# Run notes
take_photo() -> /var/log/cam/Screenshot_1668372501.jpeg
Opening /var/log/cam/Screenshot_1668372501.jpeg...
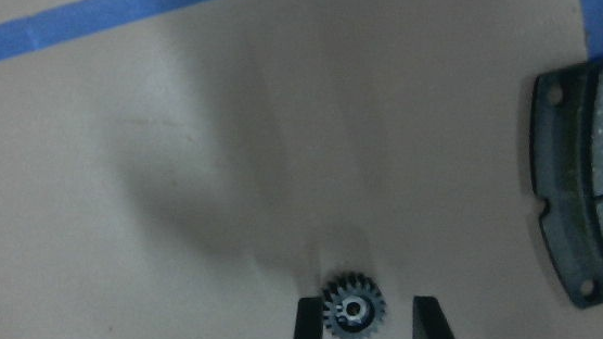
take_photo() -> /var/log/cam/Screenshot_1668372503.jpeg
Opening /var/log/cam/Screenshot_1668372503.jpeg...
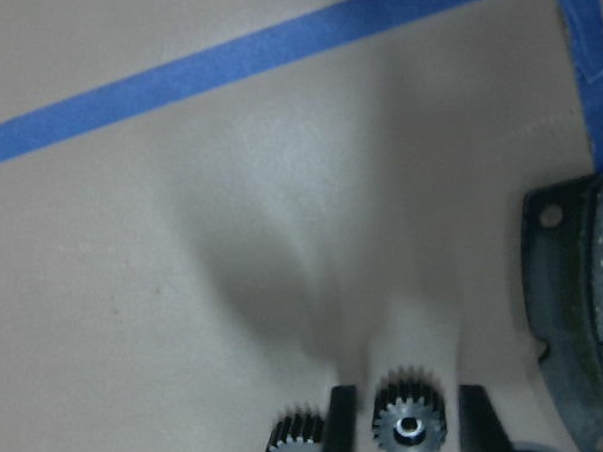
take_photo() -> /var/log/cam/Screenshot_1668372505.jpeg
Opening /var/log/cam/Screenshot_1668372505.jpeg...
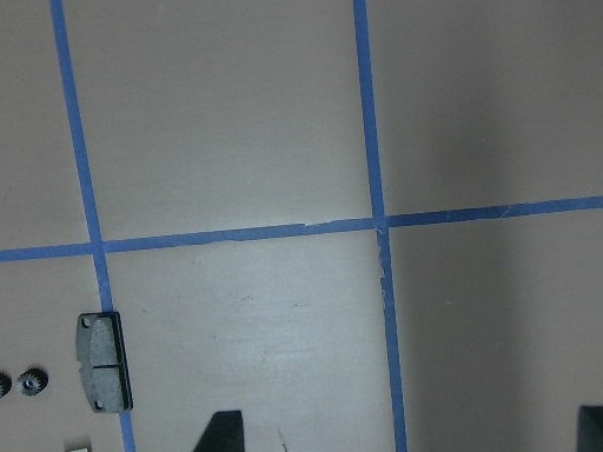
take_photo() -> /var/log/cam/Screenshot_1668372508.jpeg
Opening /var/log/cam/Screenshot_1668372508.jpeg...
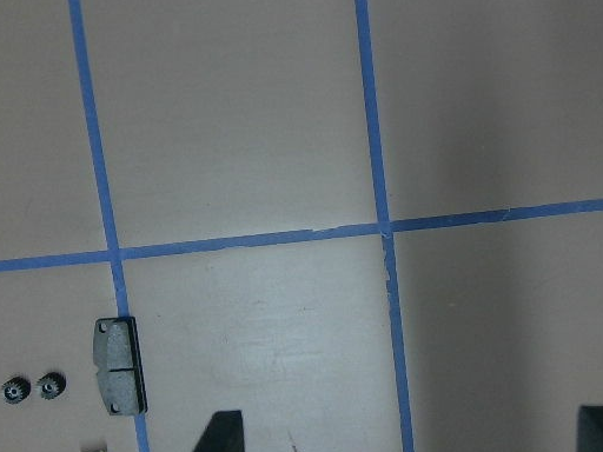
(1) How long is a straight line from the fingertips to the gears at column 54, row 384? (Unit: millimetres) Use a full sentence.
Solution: The separation between the fingertips and the gears at column 54, row 384 measures 445 millimeters.
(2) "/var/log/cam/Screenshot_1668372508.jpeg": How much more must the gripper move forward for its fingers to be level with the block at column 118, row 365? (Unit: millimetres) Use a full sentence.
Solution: Only counting the approach direction, the block at column 118, row 365 is forward of the fingertip plane by 310 millimeters.
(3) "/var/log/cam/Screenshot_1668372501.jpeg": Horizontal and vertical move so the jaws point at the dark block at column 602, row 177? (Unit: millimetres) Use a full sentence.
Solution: The in-plane displacement between the gripper axis and the dark block at column 602, row 177 amounts to 79 millimeters to the right and 46 millimeters up.
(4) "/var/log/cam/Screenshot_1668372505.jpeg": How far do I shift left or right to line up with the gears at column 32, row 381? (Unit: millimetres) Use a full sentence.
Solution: The off-center distance of the gears at column 32, row 381 from the gripper centerline is 305 millimeters to the left.
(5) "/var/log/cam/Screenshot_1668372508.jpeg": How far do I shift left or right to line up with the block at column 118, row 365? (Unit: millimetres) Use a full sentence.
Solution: The arm's lateral step to align the jaws with the block at column 118, row 365 is 232 millimeters to the left.
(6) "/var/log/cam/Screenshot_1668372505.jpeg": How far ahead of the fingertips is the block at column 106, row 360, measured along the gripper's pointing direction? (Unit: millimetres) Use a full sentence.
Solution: The block at column 106, row 360 lies ahead of the gripper tips, along the gripper axis, by 292 millimeters.
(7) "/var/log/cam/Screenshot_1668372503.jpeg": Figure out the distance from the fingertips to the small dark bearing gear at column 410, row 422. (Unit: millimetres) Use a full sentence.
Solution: The gap between the jaw tips and the small dark bearing gear at column 410, row 422 is about 4 millimeters.
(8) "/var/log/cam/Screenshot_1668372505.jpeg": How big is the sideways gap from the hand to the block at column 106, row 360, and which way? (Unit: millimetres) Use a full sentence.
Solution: The off-center distance of the block at column 106, row 360 from the gripper centerline is 234 millimeters to the left.
